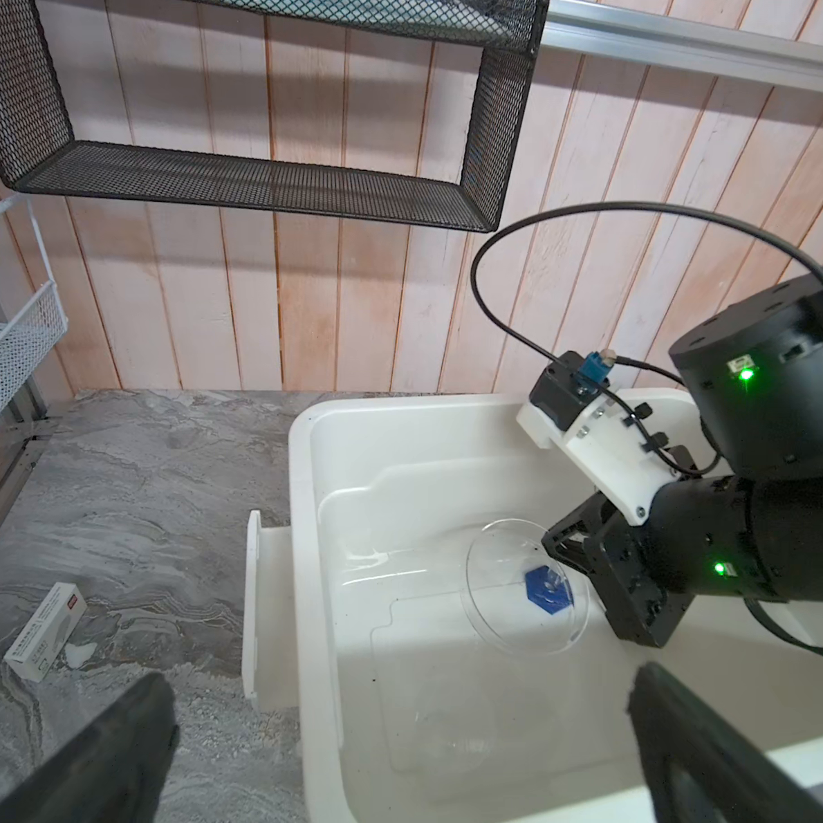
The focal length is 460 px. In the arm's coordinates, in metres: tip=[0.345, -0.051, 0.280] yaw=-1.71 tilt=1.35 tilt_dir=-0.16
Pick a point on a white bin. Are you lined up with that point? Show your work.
White bin: pixel (453, 733)
Spot straight below the gripper: below the picture
Offset right in the picture ≈ 0.067 m
Offset up in the picture ≈ 0.088 m
Picture right, in the arm's axes = (cos(yaw), sin(yaw)) = (cos(-1.71), sin(-1.71)) = (-0.139, -0.990)
Picture up, in the arm's axes = (-sin(yaw), cos(yaw)) = (0.990, -0.139)
Move = offset right × picture right + offset up × picture up = 0.067 × (-0.139, -0.990) + 0.088 × (0.990, -0.139) = (0.078, -0.079) m
Goal = tip + move = (0.345, -0.051) + (0.078, -0.079) = (0.423, -0.130) m
Length of the move = √(0.078² + (-0.079)²) = 0.111 m
Lined up (within 0.02 m)? 0.111 ≥ 0.02, so no
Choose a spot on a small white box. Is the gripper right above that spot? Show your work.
Small white box: pixel (48, 629)
Spot straight below the gripper: below the picture
Offset right in the picture ≈ -0.224 m
Offset up in the picture ≈ 0.131 m
Picture right, in the arm's axes = (cos(yaw), sin(yaw)) = (cos(-1.71), sin(-1.71)) = (-0.139, -0.990)
Picture up, in the arm's axes = (-sin(yaw), cos(yaw)) = (0.990, -0.139)
Move = offset right × picture right + offset up × picture up = -0.224 × (-0.139, -0.990) + 0.131 × (0.990, -0.139) = (0.161, 0.204) m
Goal = tip + move = (0.345, -0.051) + (0.161, 0.204) = (0.506, 0.153) m
Length of the move = √(0.161² + 0.204²) = 0.260 m
Lined up (within 0.02 m)? 0.260 ≥ 0.02, so no
